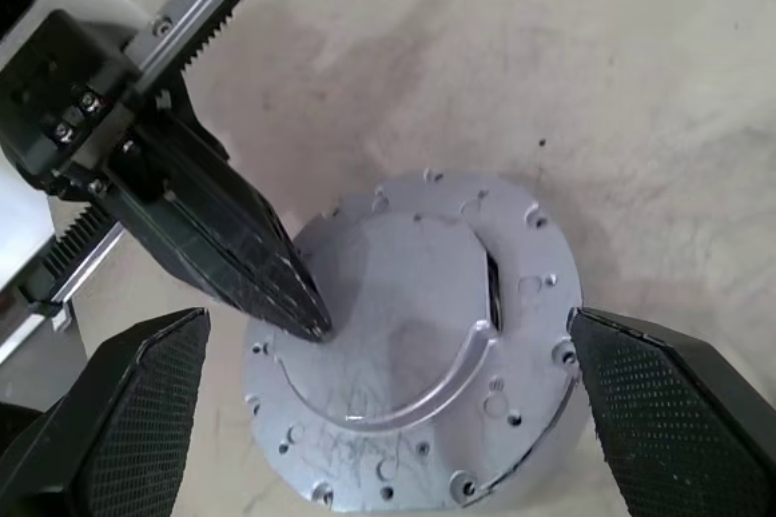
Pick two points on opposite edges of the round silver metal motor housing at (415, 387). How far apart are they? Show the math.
Actual size ~ 9.0 cm
Endpoints: (409, 174), (419, 508)
Apparent size = sqrt((419 - 409)**2 + (508 - 174)**2) = 334 px
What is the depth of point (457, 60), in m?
0.20
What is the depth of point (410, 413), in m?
0.12
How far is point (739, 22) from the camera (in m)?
0.15
